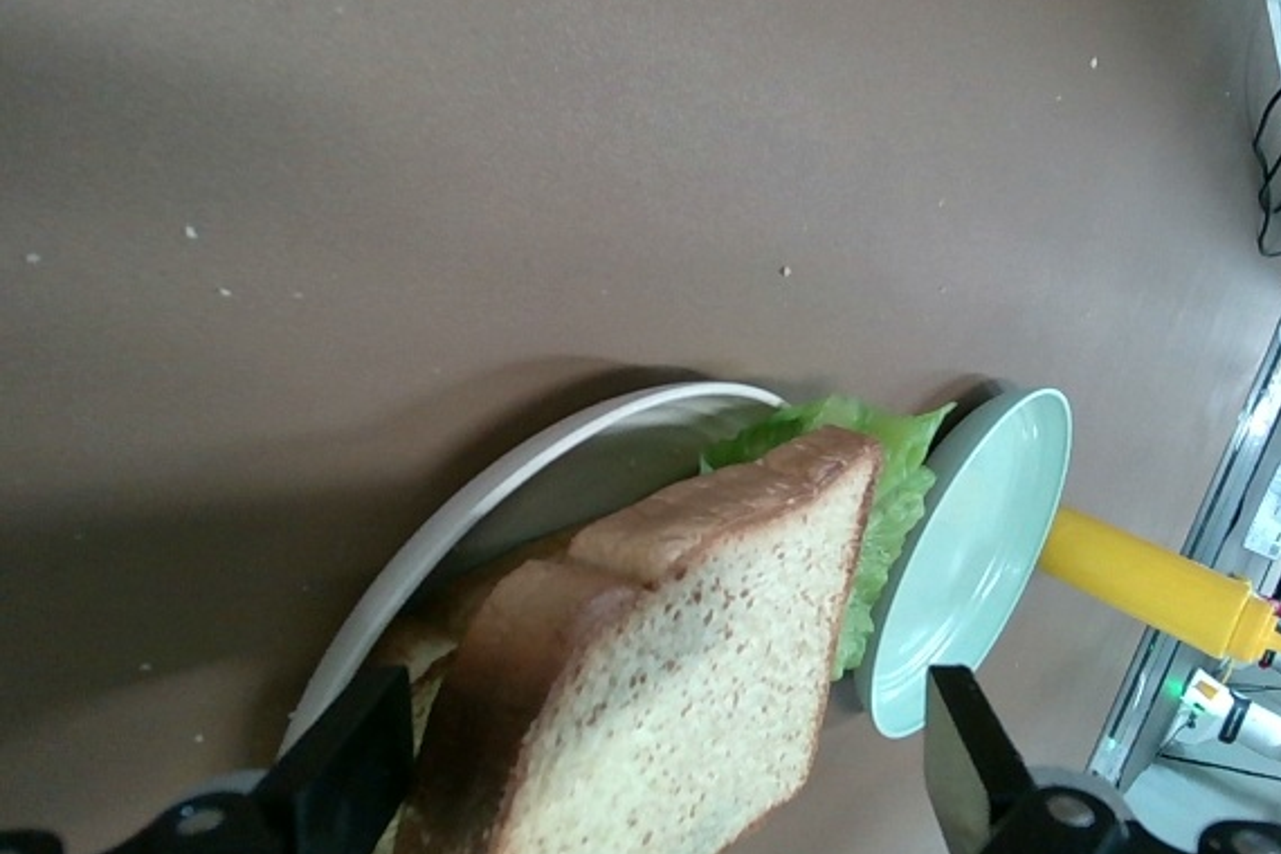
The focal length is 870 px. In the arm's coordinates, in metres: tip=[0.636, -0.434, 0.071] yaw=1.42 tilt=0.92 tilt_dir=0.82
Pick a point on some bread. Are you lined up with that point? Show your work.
Bread: pixel (625, 715)
Where the gripper would land if lowered vertically: (642, 660)
Gap right in the image: about -0.007 m
Gap up in the image: about -0.009 m
Image right, in the arm's axes = (cos(yaw), sin(yaw)) = (cos(1.42), sin(1.42)) = (0.150, 0.989)
Image up, in the arm's axes = (-sin(yaw), cos(yaw)) = (-0.989, 0.150)
Move = gap right * image right + gap up * image up = -0.007 * (0.150, 0.989) + (-0.009) * (-0.989, 0.150) = (0.008, -0.008) m
Target = tip + move = (0.636, -0.434) + (0.008, -0.008) = (0.644, -0.442) m
Distance to move = sqrt(0.008^2 + (-0.008)^2) = 0.011 m
Lined up (within 0.02 m)? 0.011 < 0.02, so yes
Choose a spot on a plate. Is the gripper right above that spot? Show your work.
Plate: pixel (967, 562)
Where the gripper would land if lowered vertically: (642, 660)
Gap right in the image: about 0.301 m
Gap up in the image: about -0.245 m, after correcting for the viewing angle (in raw pixels, the point is above the landing spot)
Image right, in the arm's axes = (cos(yaw), sin(yaw)) = (cos(1.42), sin(1.42)) = (0.150, 0.989)
Image up, in the arm's axes = (-sin(yaw), cos(yaw)) = (-0.989, 0.150)
Move = gap right * image right + gap up * image up = 0.301 * (0.150, 0.989) + (-0.245) * (-0.989, 0.150) = (0.287, 0.261) m
Target = tip + move = (0.636, -0.434) + (0.287, 0.261) = (0.923, -0.173) m
Distance to move = sqrt(0.287^2 + 0.261^2) = 0.388 m
Lined up (within 0.02 m)? 0.388 >= 0.02, so no
